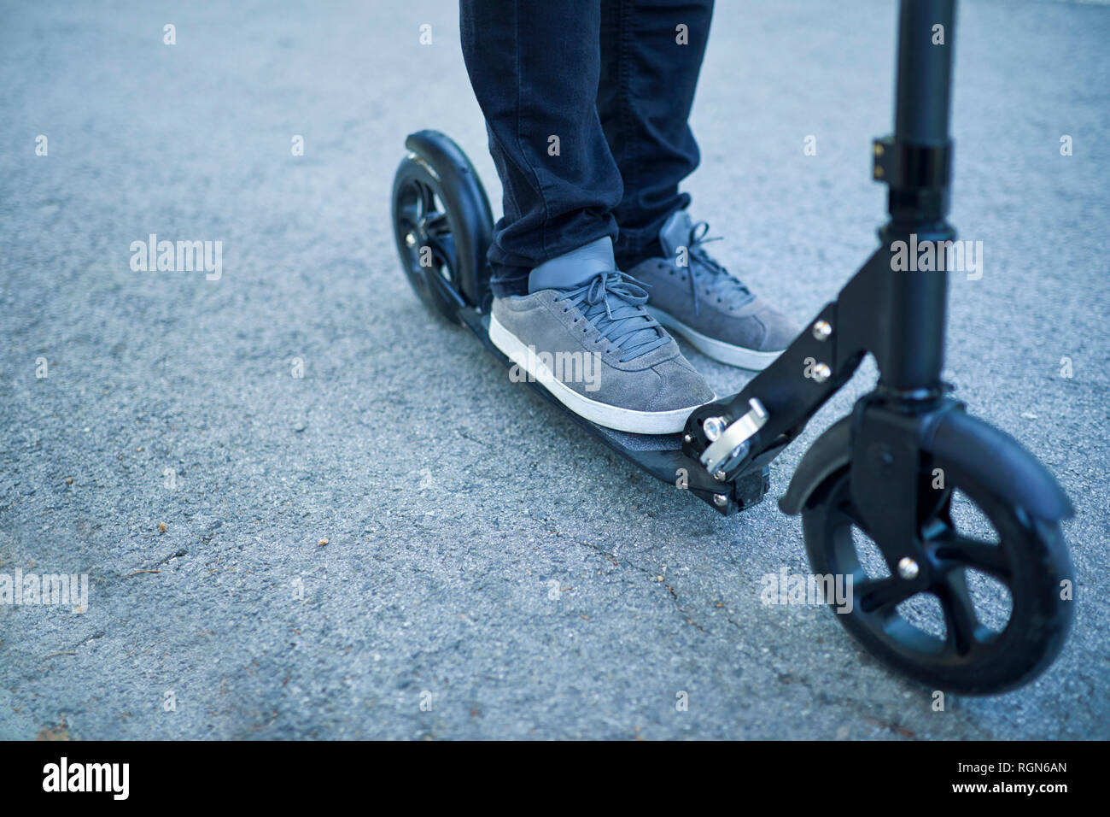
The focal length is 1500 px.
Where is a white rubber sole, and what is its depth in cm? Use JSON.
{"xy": [581, 402], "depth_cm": 134.7}
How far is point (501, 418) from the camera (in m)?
1.472
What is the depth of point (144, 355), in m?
1.615
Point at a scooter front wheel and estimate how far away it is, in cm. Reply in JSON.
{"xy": [954, 590], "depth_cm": 106.6}
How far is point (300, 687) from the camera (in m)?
1.150
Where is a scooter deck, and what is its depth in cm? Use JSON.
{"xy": [647, 446], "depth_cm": 131.0}
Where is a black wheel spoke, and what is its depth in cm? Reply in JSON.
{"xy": [961, 614], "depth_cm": 106.8}
